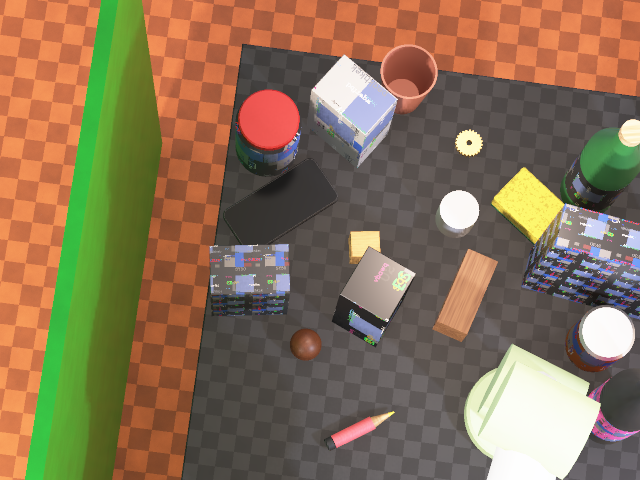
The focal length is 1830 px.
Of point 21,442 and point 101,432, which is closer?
point 101,432

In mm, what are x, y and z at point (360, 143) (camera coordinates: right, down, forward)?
(53, -127, 2409)

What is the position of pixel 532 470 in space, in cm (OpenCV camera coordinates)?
(23.9, 25.9, 205.7)

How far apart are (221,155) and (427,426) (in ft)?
2.868

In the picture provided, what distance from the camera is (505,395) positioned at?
203.3cm

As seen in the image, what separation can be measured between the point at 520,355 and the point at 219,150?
104.9cm

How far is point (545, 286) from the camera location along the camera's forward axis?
2457mm

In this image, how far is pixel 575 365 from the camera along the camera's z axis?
2.472 meters

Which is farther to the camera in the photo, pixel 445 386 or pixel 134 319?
pixel 134 319

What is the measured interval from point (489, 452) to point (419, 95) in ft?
1.584

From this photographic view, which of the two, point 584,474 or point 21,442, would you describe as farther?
point 21,442

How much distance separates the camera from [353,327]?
2.429 metres

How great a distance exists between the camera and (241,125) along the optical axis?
2.383m

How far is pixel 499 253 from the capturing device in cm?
250.8

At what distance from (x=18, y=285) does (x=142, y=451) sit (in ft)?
1.159

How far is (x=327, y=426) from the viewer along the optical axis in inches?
96.29

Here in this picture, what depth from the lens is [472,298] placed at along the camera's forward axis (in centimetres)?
242.8

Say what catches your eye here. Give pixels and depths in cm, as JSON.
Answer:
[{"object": "box", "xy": [249, 279], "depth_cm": 232.8}, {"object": "ball", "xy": [305, 344], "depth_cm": 242.5}]
